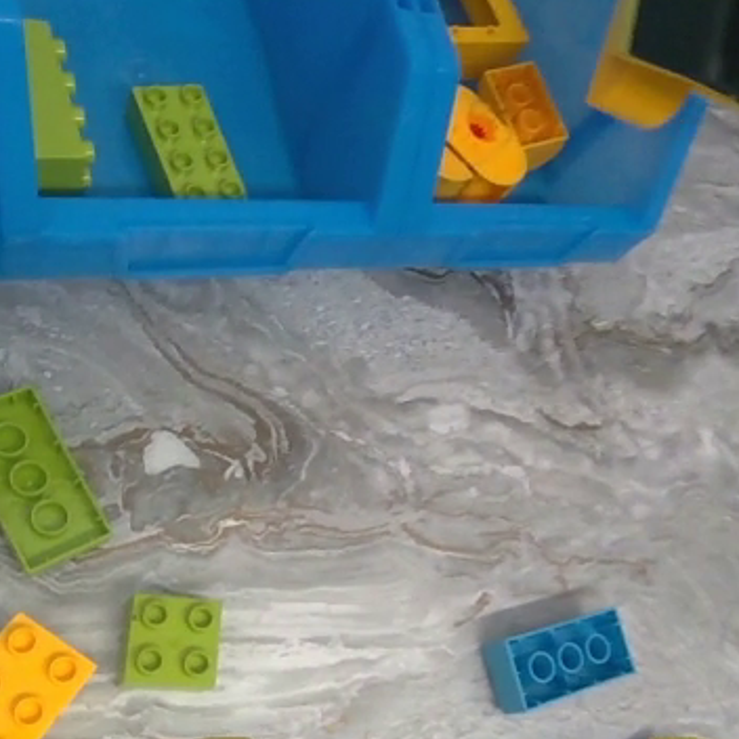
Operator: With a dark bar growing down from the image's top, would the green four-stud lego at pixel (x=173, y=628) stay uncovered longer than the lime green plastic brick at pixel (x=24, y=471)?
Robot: yes
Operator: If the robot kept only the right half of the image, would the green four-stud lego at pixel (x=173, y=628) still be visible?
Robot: no
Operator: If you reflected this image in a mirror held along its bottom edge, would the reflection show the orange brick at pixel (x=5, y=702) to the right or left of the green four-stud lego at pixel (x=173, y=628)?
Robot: left
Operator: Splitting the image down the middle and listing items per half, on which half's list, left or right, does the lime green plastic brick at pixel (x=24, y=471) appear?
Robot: left
